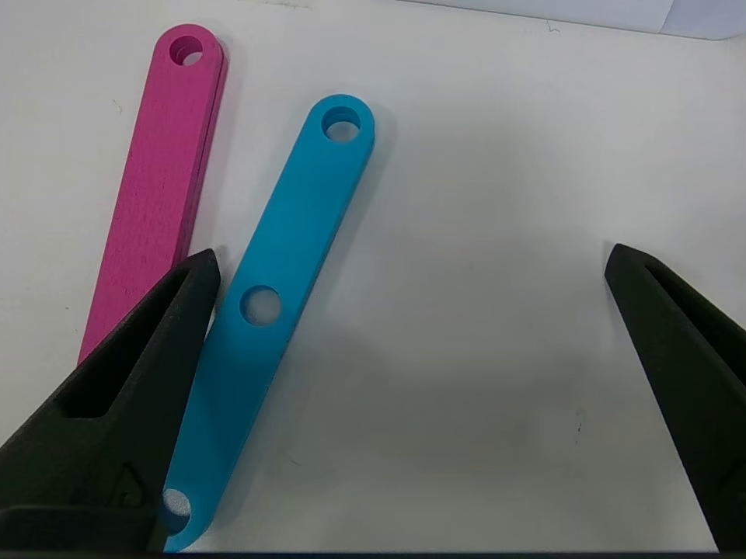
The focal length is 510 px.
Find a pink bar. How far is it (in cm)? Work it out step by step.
Pixel: (147, 247)
Edges: (120, 188), (197, 207)
Size in the image = sqrt((197 - 120)**2 + (207 - 188)**2) = 79 px
Actual size ~ 2.0 cm
Distance = focal length * actual size / size in the image = 510 * 2.0 / 79 = 12.9 cm
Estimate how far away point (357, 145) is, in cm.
13.0
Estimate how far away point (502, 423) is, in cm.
12.3
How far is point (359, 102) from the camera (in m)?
0.131
